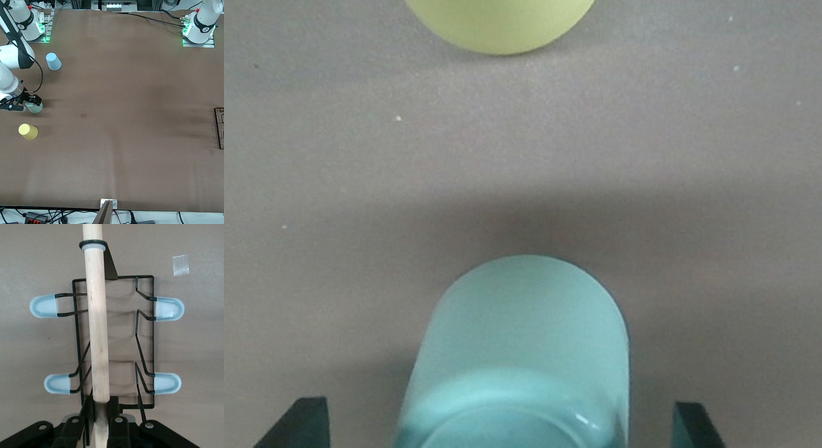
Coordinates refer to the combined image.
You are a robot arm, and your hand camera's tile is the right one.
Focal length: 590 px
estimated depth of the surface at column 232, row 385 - 224 mm
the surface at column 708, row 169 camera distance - 200 mm
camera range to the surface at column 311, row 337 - 219 mm
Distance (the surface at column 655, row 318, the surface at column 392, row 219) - 100 mm
